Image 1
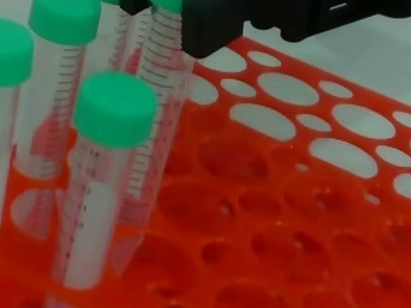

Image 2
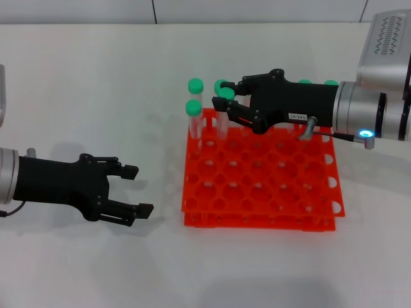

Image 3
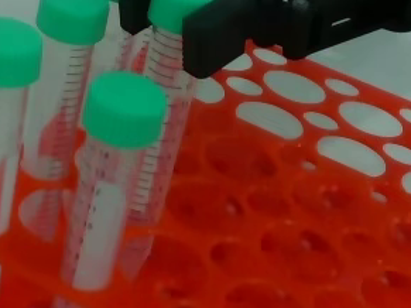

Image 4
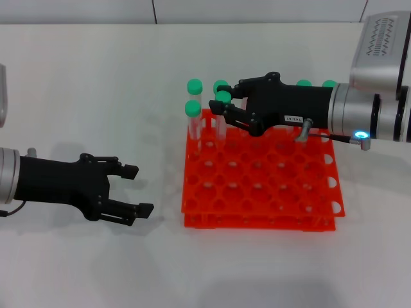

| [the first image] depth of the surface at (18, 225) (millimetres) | 266 |
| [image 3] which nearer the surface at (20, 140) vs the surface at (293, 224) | surface at (20, 140) |
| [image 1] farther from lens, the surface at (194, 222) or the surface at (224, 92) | surface at (224, 92) |
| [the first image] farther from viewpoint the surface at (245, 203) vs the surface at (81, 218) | surface at (245, 203) |
